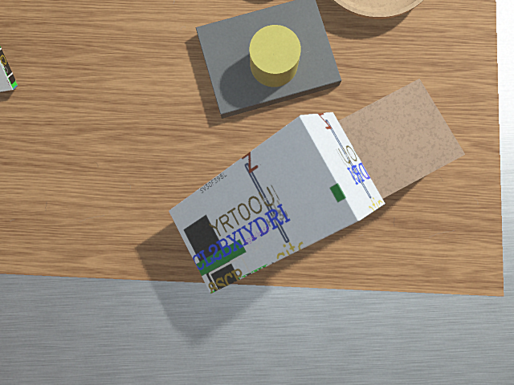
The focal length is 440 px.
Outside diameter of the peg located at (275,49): 0.040 metres
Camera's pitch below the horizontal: 83°
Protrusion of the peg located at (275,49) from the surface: 0.029 metres
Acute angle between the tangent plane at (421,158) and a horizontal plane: 0°
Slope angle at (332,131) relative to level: 52°
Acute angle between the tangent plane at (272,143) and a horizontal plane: 38°
